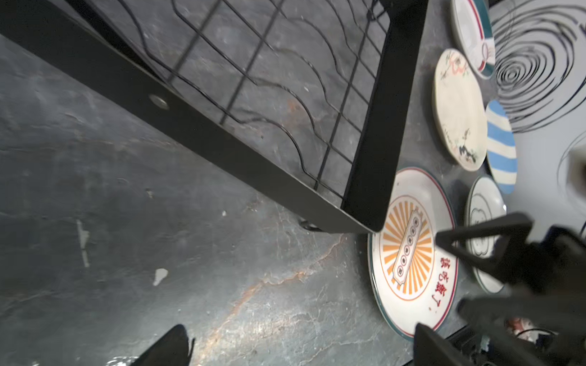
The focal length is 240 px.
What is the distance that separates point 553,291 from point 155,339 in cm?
29.2

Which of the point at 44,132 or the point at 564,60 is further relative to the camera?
the point at 564,60

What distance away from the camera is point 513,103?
0.623 m

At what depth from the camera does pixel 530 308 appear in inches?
5.37

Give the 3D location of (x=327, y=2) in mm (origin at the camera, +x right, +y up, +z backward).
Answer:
(38, 185, -275)

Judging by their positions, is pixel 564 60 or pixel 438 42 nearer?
pixel 438 42

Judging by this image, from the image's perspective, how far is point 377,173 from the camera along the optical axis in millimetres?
202

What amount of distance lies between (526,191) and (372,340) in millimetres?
612

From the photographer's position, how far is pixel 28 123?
137mm

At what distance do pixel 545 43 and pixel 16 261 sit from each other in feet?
3.124

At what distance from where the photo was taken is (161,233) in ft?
0.531

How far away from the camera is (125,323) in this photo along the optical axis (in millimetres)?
145

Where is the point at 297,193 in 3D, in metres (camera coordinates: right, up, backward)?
(0.003, -0.007, -0.155)

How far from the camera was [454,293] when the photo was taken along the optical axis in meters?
0.330

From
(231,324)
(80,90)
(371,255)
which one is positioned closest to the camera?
(80,90)

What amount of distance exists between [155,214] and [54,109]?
0.245ft

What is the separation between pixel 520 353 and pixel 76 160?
11.54 inches

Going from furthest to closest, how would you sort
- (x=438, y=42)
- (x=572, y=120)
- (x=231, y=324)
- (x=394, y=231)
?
(x=572, y=120)
(x=438, y=42)
(x=394, y=231)
(x=231, y=324)

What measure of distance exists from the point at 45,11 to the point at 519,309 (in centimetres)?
26.5

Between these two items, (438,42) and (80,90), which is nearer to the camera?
(80,90)

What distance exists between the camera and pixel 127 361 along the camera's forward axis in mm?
143

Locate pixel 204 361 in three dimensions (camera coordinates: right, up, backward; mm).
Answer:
(-62, -116, -164)

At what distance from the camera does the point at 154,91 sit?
0.371 ft
